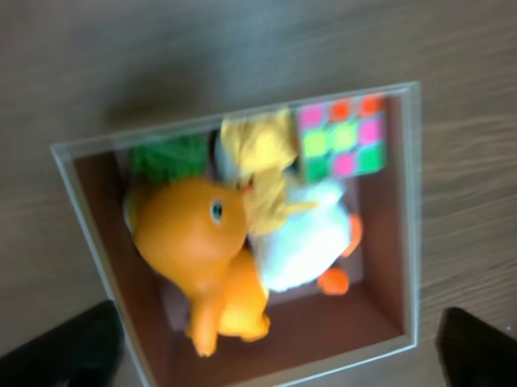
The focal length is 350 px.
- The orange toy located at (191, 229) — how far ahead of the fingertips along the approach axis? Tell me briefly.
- Around 9.5 cm forward.
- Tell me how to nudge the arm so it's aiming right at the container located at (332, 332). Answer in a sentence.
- Move the gripper 4.2 cm right and 15.4 cm down.
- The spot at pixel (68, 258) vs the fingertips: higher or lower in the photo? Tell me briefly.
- In the photo, the spot at pixel (68, 258) appears higher than the fingertips.
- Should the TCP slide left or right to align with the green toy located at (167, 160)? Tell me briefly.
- Easy: left.
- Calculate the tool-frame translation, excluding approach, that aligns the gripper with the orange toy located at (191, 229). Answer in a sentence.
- Aligning the claw with the orange toy located at (191, 229) in gripper coordinates takes 5.0 cm left and 3.1 cm down.
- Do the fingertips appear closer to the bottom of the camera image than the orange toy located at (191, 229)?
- Yes.
